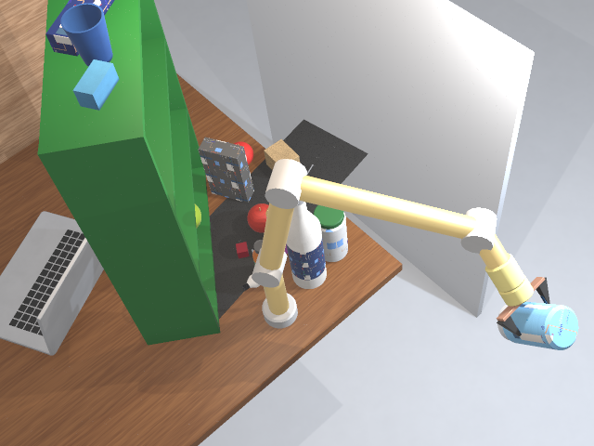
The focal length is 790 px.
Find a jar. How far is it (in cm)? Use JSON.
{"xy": [332, 232], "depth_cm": 166.9}
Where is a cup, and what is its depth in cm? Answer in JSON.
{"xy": [92, 38], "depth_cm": 120.3}
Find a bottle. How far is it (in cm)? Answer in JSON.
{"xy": [306, 248], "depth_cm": 160.4}
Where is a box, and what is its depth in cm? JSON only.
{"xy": [226, 169], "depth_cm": 179.9}
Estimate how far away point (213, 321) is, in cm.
165.6
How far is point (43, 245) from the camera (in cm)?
186.0
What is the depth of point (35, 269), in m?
1.82
